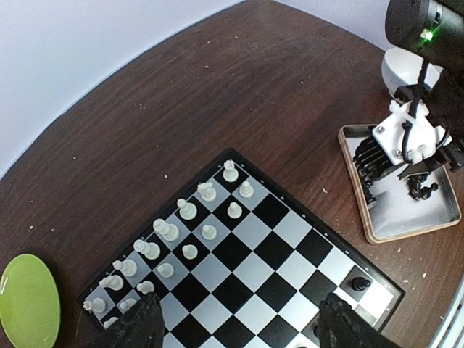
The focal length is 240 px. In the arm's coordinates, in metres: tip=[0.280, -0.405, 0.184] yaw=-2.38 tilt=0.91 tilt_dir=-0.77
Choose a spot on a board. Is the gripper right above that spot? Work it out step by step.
Board: at (255, 284)
Going straight down, the gripper lands at: (248, 303)
Offset right in the picture ≈ 0.008 m
Offset up in the picture ≈ 0.020 m
Picture right, in the arm's axes = (cos(yaw), sin(yaw)) = (cos(-2.38), sin(-2.38)) = (-0.724, -0.690)
Picture up, in the arm's axes = (-sin(yaw), cos(yaw)) = (0.690, -0.724)
Move = offset right × picture right + offset up × picture up = 0.008 × (-0.724, -0.690) + 0.020 × (0.690, -0.724) = (0.008, -0.020) m
Target = tip + move = (0.280, -0.405) + (0.008, -0.020) = (0.288, -0.425) m
Distance to move = √(0.008² + (-0.020)²) = 0.022 m
Lined up (within 0.02 m)? 0.022 ≥ 0.02, so no
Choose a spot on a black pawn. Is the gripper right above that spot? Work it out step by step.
Black pawn: at (359, 283)
Going straight down, the gripper lands at: (248, 303)
Offset right in the picture ≈ 0.119 m
Offset up in the picture ≈ 0.013 m
Picture right, in the arm's axes = (cos(yaw), sin(yaw)) = (cos(-2.38), sin(-2.38)) = (-0.724, -0.690)
Picture up, in the arm's axes = (-sin(yaw), cos(yaw)) = (0.690, -0.724)
Move = offset right × picture right + offset up × picture up = 0.119 × (-0.724, -0.690) + 0.013 × (0.690, -0.724) = (-0.077, -0.092) m
Target = tip + move = (0.280, -0.405) + (-0.077, -0.092) = (0.203, -0.497) m
Distance to move = √((-0.077)² + (-0.092)²) = 0.120 m
Lined up (within 0.02 m)? 0.120 ≥ 0.02, so no
